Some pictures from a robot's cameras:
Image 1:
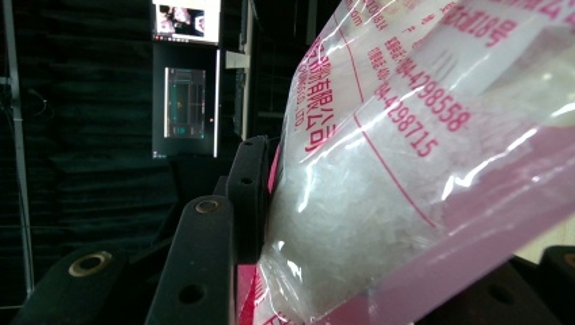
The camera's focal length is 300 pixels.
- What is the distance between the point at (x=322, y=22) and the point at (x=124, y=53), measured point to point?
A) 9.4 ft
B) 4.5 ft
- B)
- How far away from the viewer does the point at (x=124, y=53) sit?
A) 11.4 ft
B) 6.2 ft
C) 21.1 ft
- B)
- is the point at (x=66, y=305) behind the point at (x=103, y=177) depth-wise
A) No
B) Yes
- A)
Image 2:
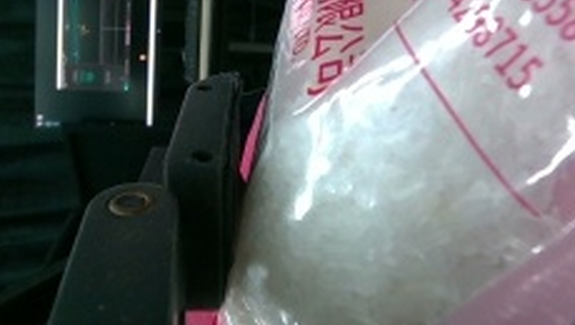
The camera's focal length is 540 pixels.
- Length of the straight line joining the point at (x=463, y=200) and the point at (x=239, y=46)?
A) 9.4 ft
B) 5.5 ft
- B)
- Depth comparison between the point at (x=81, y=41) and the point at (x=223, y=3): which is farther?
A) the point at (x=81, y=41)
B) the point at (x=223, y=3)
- A)
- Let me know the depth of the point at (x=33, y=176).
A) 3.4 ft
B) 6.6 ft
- B)
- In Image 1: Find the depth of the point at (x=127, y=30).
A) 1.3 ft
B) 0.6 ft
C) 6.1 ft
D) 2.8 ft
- C)
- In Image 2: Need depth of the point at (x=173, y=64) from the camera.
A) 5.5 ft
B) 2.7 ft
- A)
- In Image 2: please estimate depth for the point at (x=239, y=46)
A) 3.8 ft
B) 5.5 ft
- B)
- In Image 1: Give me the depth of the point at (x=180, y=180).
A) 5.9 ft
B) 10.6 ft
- A)
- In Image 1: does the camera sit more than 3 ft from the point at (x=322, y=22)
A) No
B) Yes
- B)
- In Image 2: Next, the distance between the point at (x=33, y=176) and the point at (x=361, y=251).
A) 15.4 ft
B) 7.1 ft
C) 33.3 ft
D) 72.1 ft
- B)
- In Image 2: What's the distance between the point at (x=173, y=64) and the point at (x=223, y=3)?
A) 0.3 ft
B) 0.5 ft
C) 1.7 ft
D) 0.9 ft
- C)
